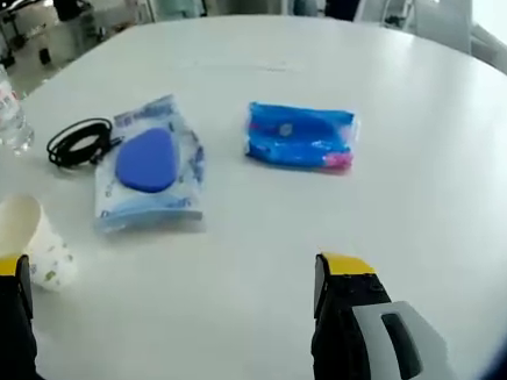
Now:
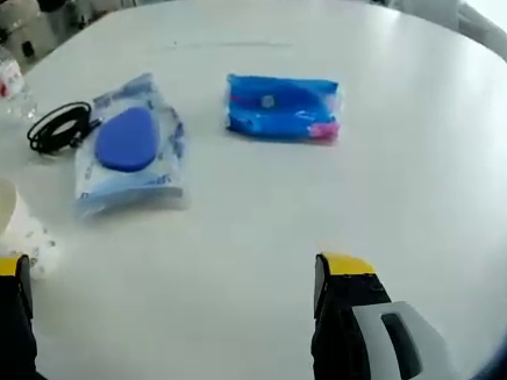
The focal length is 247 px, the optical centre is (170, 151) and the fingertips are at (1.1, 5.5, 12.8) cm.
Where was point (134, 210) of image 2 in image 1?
[154, 231]
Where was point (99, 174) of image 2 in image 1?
[119, 193]
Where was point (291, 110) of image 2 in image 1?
[308, 140]
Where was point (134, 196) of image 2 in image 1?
[155, 218]
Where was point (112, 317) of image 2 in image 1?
[126, 332]
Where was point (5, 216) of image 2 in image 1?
[28, 231]
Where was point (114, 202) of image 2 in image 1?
[135, 222]
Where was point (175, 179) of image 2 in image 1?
[194, 203]
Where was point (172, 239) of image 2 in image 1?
[190, 261]
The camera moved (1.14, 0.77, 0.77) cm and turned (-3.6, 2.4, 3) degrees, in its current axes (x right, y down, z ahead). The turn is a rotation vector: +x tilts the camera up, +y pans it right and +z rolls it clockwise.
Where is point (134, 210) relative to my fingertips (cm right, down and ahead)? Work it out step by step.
Match in image 1: (154, 231)
Lens distortion: small
Corrected for the turn = (154, 231) rotated by (3.6, -2.4, -3) degrees = (148, 215)
Parallax in x = 148 - 134 = 14 px
Pixels from centre = 148 - 170 = -22 px
Depth = (focal length * move right - pixels from centre * move ahead) / parallax = (247 * 1.14 - (-22) * 0.77) / 14 = (281.58 - (-16.94)) / 14 = 298.52 / 14 = 21.3 cm
Right of the camera: about -3.2 cm
Down from the camera: about 5.3 cm
Offset = (right, down, depth) - fingertips = (-3.2, 5.3, 21.3) - (1.1, 5.5, 12.8) = (-4.3, -0.2, 8.5) cm
Would the fingertips close on that exact spot? no
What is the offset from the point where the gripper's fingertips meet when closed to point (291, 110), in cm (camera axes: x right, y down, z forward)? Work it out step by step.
Match in image 1: (308, 140)
Lens distortion: too large to triangulate
Depth: about 24.8 cm
Right of the camera: about 13.4 cm
Down from the camera: about -4.5 cm
Offset = (right, down, depth) - fingertips = (13.4, -4.5, 24.8) - (1.1, 5.5, 12.8) = (12.3, -10.0, 12.0) cm
Would the fingertips close on that exact spot? no
